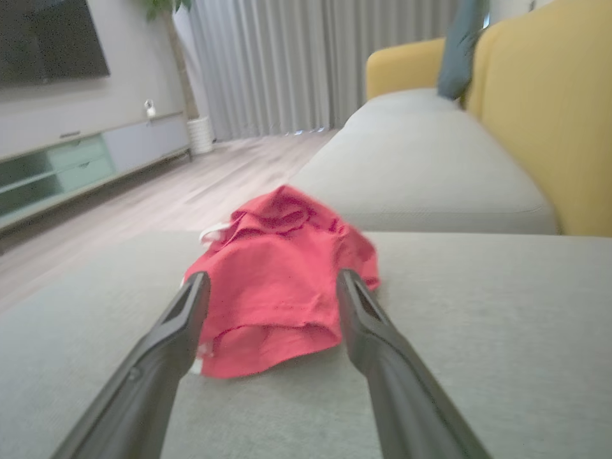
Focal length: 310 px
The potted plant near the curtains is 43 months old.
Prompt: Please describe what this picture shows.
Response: A two-fingered gripper is positioned before a crumpled red cloth on a grey cushioned surface, with a yellow and grey sofa, a television and curtains in the room beyond.

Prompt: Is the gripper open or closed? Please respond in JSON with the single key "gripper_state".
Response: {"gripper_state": "open"}

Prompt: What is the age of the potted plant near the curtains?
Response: The potted plant near the curtains is 43 months old.

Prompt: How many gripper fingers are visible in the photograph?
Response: Two fingers

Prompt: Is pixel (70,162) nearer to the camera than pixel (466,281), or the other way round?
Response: Going with pixel (466,281).

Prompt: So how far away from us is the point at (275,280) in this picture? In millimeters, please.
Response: It's roughly 249 millimeters from the lens.

